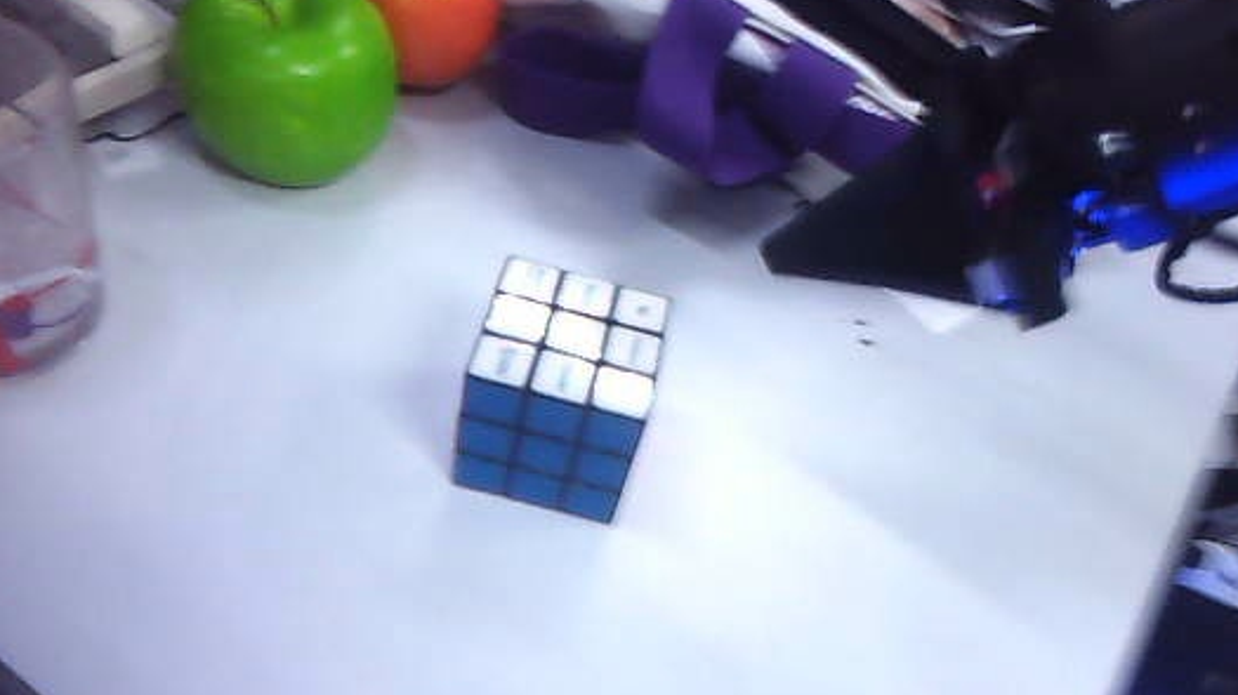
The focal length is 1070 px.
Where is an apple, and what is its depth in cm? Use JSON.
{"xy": [284, 62], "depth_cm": 37.7}
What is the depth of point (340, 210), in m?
0.421
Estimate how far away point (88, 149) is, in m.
0.405
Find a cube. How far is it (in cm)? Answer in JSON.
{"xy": [562, 373], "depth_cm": 32.1}
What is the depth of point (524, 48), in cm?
47.2
